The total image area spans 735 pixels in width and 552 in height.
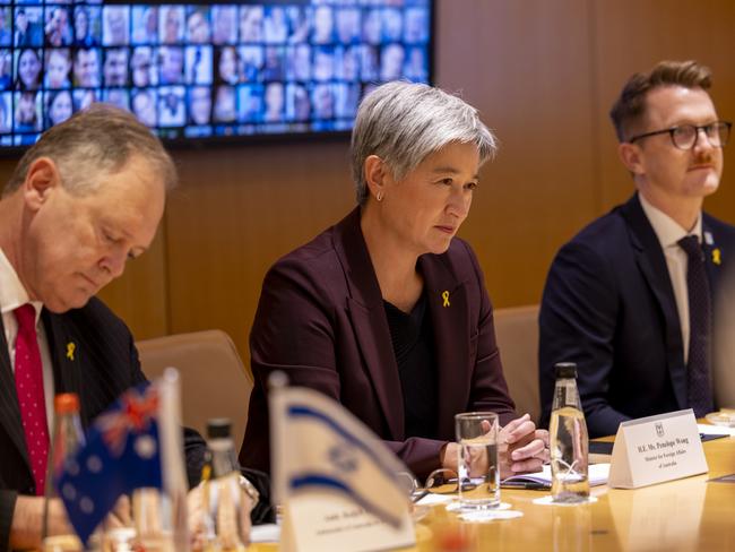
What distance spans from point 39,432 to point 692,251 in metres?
2.93

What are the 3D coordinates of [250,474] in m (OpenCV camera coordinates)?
(-0.23, 0.39, 3.92)

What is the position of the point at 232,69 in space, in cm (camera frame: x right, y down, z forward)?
(-46, -70, 682)

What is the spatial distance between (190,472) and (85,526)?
1332mm

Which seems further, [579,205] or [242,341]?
[579,205]

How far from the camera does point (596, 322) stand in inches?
240

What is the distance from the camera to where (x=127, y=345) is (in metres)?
4.36

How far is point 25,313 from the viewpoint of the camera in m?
3.93

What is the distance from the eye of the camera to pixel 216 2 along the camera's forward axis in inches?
265

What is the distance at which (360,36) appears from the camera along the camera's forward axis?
7335 millimetres

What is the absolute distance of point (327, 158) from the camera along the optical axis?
7.38 m

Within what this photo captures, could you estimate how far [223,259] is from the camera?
708 centimetres

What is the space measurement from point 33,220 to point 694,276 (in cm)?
297

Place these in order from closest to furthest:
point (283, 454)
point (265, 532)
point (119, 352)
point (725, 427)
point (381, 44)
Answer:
point (283, 454)
point (265, 532)
point (119, 352)
point (725, 427)
point (381, 44)

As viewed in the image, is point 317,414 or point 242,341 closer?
point 317,414

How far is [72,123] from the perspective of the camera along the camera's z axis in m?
3.77

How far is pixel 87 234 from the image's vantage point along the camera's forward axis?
369cm

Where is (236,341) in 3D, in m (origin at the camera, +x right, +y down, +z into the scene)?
(-0.47, 0.23, 7.17)

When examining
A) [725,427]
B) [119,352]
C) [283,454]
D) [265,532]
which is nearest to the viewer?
[283,454]

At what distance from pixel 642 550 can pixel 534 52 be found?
208 inches

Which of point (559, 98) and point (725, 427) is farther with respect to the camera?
point (559, 98)

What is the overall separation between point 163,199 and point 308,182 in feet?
11.4

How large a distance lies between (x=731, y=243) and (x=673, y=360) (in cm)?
60
